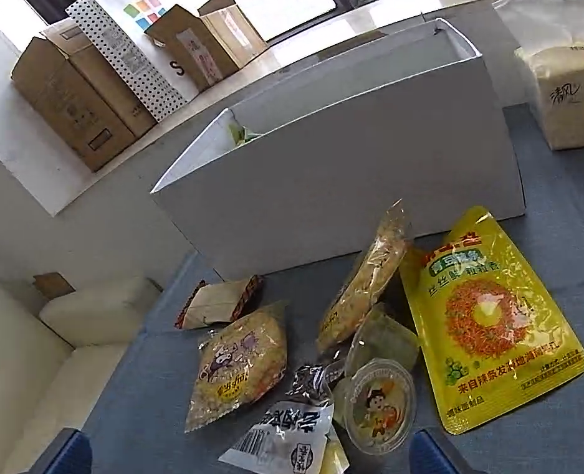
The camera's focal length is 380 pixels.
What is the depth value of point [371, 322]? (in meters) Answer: 0.197 m
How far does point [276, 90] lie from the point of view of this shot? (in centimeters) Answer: 44.6 cm
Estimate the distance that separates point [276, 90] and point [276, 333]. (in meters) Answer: 0.311 m
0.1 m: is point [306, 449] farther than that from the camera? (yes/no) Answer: yes
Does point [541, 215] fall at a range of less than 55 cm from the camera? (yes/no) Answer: yes
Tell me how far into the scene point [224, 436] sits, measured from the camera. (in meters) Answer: 0.229 m
